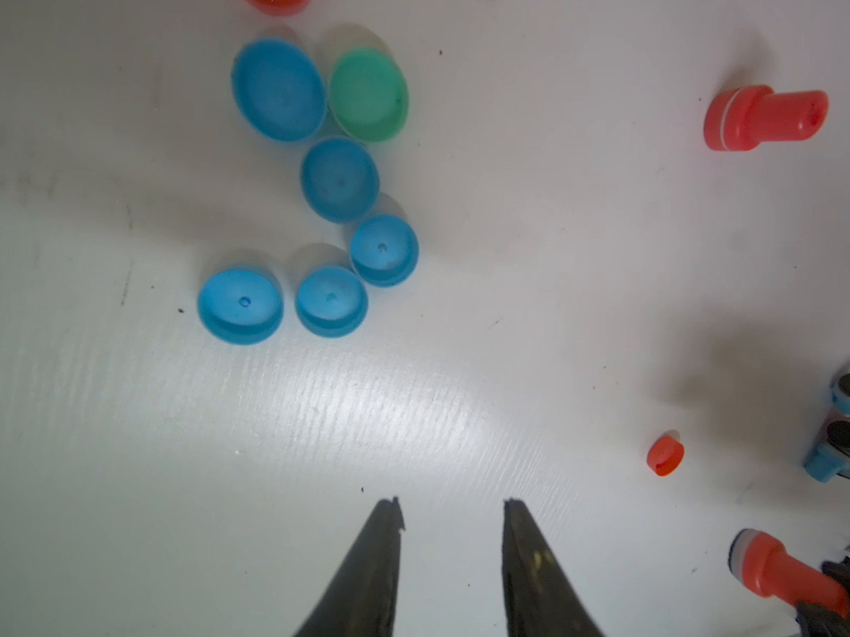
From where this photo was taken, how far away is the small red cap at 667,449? 25 centimetres
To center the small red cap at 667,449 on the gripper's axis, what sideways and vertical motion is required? right 15 centimetres, then down 10 centimetres
